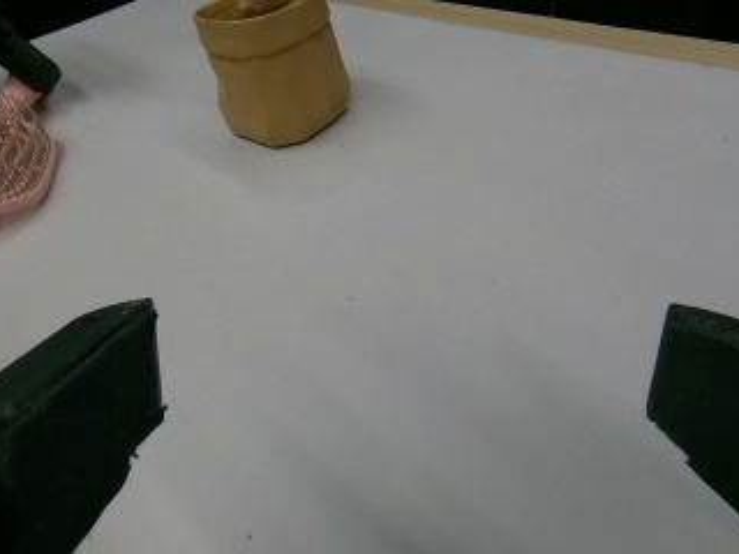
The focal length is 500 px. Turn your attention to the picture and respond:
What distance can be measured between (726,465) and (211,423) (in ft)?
0.51

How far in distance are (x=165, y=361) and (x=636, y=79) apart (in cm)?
32.6

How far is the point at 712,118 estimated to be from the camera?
0.929 feet

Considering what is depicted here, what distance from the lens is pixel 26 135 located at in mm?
327

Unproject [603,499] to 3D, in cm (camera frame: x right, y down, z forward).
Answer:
(6.9, 6.5, 14.9)

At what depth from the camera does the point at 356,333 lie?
0.20m

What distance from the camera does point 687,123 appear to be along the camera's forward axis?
0.930 ft

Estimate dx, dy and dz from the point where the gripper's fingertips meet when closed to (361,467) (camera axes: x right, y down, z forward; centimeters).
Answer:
(-0.8, 5.6, 5.1)

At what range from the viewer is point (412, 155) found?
0.29m

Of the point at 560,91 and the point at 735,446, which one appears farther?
the point at 560,91

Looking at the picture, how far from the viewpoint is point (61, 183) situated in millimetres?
316

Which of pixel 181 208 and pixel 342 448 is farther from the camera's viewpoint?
pixel 181 208

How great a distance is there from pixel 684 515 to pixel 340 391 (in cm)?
11.1

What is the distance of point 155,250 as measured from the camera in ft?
0.84

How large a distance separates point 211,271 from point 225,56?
0.12 metres

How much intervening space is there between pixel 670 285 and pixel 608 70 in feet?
0.66

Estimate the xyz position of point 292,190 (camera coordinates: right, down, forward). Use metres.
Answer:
(-0.044, -0.048, 0.280)

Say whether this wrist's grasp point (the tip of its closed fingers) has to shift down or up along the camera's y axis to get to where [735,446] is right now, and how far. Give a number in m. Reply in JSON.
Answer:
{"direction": "down", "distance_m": 0.019}

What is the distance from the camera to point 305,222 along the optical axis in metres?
0.26

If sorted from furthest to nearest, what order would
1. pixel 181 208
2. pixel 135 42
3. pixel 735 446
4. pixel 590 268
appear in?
pixel 135 42 > pixel 181 208 > pixel 590 268 > pixel 735 446

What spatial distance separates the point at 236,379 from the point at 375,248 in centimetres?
8.8

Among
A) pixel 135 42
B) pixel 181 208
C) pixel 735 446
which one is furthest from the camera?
pixel 135 42

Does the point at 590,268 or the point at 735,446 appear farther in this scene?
the point at 590,268

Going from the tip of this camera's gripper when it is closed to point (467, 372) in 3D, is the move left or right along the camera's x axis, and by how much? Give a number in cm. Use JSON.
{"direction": "right", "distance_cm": 3.1}

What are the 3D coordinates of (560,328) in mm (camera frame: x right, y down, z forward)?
(72, 20, 194)

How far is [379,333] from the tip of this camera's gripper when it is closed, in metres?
0.09

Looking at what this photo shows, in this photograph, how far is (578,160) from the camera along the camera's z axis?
26.9 centimetres
